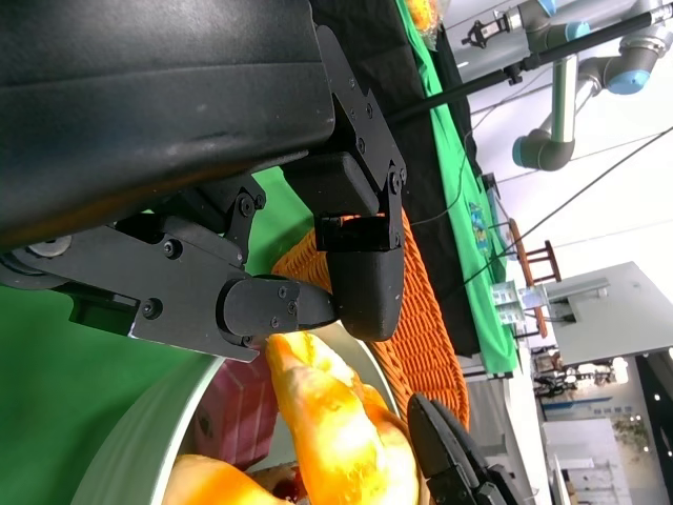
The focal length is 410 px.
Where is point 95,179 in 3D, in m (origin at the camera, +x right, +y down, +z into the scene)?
(-0.037, -0.011, 0.062)

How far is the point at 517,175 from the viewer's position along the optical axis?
76.54 inches

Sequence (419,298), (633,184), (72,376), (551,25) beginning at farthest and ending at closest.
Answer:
(633,184) > (551,25) > (419,298) > (72,376)

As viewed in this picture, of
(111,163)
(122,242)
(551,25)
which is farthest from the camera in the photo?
(551,25)

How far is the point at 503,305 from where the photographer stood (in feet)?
3.307

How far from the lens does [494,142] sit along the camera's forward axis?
75.19 inches

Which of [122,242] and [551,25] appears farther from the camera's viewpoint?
[551,25]

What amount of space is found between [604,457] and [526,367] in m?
5.068

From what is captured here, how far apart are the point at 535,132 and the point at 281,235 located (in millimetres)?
1401

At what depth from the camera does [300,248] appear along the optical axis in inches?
13.21

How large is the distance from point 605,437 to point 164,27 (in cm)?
673.0

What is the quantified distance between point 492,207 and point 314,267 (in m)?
1.386

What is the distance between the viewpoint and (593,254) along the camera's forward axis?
6.400ft

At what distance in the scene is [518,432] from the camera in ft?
3.794

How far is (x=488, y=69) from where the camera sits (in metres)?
1.567

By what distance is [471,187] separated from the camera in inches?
42.68

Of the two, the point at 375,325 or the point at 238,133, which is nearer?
the point at 238,133

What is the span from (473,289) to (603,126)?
129.0cm

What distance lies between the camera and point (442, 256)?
95.4cm

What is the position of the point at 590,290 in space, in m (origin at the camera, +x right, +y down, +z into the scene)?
(0.855, 0.129, 1.421)

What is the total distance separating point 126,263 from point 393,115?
836 millimetres

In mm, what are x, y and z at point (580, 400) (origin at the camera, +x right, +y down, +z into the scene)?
(3123, 1930, 5389)

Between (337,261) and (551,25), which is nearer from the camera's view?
(337,261)
